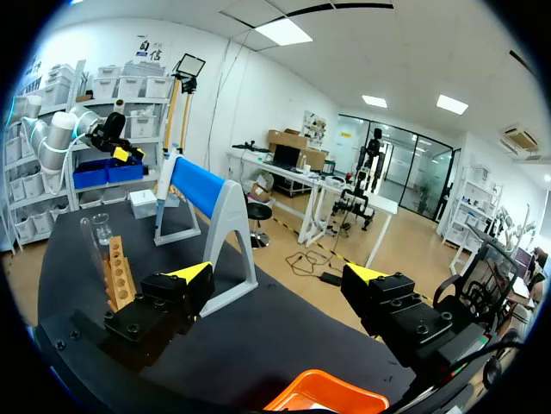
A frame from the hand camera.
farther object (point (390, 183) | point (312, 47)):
Point (390, 183).
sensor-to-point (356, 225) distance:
2.79m.
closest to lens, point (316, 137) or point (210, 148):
Point (210, 148).
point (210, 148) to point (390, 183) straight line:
4.88m.
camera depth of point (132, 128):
1.24m.
